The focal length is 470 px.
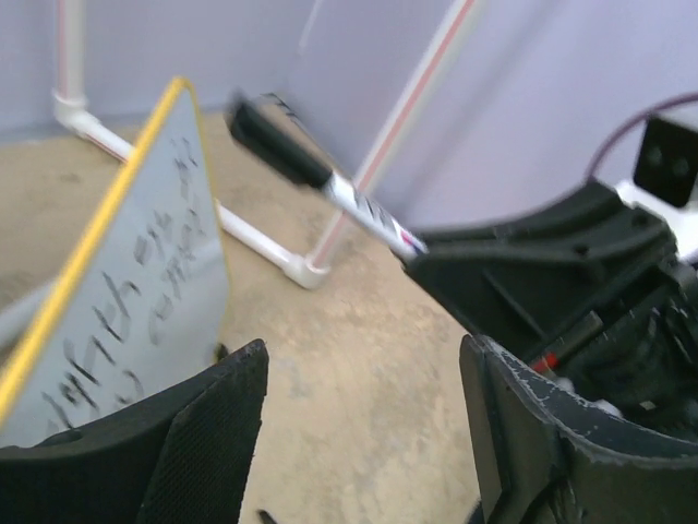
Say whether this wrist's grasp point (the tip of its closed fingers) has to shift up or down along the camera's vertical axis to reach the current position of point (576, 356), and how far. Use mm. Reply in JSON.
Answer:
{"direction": "down", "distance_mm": 20}

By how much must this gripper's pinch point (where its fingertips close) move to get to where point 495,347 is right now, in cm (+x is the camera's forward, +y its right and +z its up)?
(-2.4, 3.2, 0.2)

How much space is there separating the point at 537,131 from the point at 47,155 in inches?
25.74

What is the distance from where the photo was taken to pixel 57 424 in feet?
0.76

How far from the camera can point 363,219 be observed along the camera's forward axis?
0.18 m

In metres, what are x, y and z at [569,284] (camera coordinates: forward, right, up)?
(0.208, 0.103, -0.010)

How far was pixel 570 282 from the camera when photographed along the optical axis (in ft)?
0.68

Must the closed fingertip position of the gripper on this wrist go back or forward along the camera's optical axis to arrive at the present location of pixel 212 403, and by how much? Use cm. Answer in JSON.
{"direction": "back", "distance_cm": 5.2}

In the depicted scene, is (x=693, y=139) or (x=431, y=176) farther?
(x=431, y=176)

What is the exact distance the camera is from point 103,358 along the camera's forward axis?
27.1cm

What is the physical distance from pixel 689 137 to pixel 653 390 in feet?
0.47

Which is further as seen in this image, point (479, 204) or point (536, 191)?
point (479, 204)

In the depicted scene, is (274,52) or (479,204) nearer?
(479,204)

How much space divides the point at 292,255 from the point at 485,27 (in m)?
0.43

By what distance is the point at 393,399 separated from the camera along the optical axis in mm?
605

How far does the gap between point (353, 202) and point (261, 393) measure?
0.08m

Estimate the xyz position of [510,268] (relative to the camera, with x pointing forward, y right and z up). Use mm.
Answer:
(204, 73, -3)

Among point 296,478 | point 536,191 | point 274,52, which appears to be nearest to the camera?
point 296,478

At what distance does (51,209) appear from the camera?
0.58m

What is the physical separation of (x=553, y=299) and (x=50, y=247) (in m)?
0.54

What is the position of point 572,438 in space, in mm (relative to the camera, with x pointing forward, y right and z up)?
(66, 33, -26)

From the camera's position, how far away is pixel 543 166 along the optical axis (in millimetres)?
675

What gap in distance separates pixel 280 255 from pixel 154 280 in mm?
310

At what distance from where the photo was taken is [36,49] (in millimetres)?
592

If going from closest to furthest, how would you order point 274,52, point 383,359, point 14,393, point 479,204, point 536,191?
1. point 14,393
2. point 383,359
3. point 536,191
4. point 479,204
5. point 274,52

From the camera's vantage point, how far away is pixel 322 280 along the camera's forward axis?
0.64 meters

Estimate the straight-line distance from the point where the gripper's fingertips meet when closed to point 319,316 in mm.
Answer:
496
